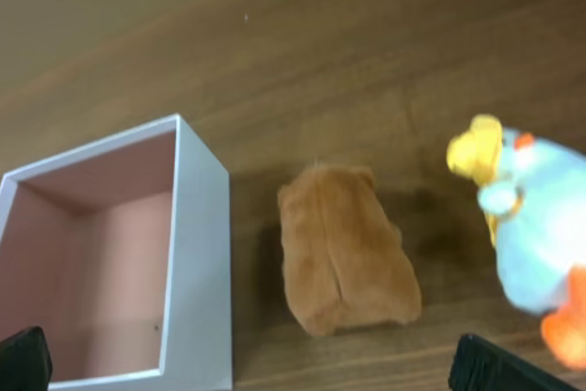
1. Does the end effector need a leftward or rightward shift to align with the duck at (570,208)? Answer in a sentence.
To bring the tool in line with the duck at (570,208), nudge it right.
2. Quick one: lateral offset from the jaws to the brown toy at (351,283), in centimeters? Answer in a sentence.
The sideways correction needed to align the end effector with the brown toy at (351,283) is 5.1 centimeters to the right.
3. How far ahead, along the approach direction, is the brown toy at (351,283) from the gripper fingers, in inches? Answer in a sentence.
Looking down the gripper's axis, the fingertips are behind the brown toy at (351,283) by 4.7 inches.
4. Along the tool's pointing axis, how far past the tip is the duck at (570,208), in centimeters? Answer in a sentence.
Measured along the approach axis, the fingertips are short of the duck at (570,208) by 11.3 centimeters.
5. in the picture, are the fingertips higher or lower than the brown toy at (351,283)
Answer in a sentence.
The fingertips are lower in the picture.
